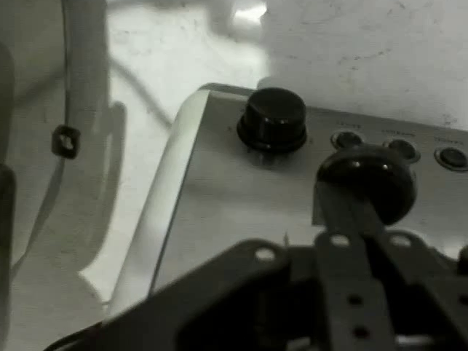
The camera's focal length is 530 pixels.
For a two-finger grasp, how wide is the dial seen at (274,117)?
2.8 cm.
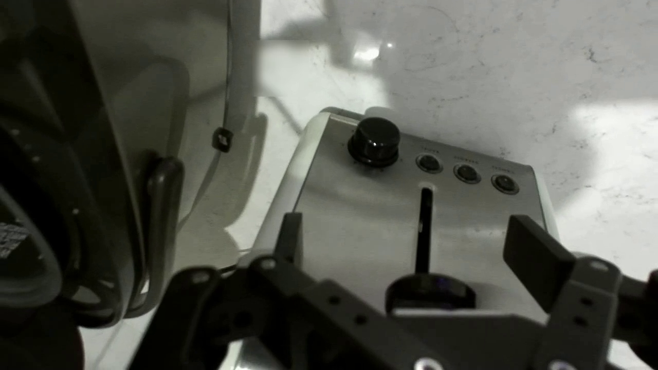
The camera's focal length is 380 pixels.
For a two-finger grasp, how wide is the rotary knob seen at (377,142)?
2.7 cm.
